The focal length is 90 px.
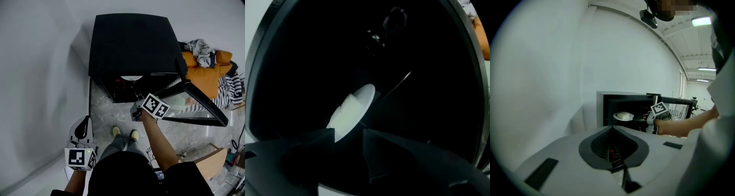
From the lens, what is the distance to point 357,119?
0.154m

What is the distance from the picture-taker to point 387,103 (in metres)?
0.411

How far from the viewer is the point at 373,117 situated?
441 millimetres

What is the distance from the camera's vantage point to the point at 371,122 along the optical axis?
0.453m

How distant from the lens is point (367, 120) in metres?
0.449

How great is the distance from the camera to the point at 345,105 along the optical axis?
170mm

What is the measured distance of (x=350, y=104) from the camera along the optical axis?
0.168m

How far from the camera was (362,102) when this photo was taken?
0.163 metres
